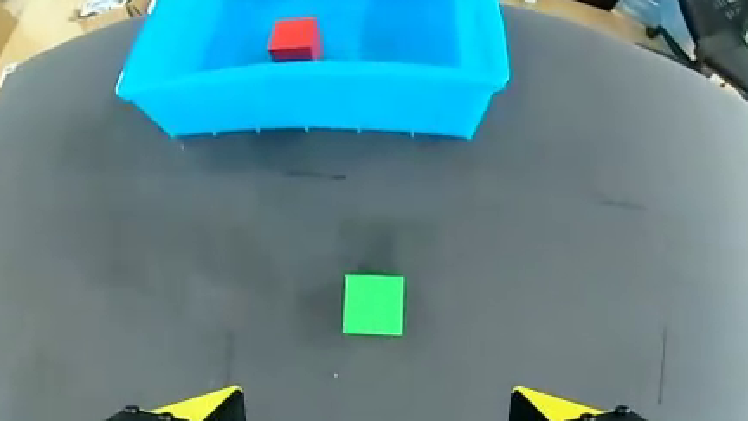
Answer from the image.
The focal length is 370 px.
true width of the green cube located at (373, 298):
2.9 cm.
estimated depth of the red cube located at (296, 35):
20.0 cm.
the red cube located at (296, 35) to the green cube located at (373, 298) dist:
17.7 cm.
